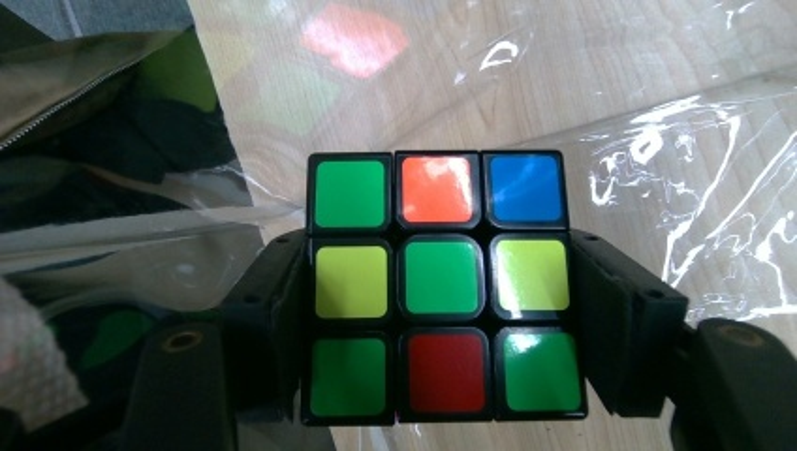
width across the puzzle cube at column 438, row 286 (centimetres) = 5.5
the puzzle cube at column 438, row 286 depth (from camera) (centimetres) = 8.7
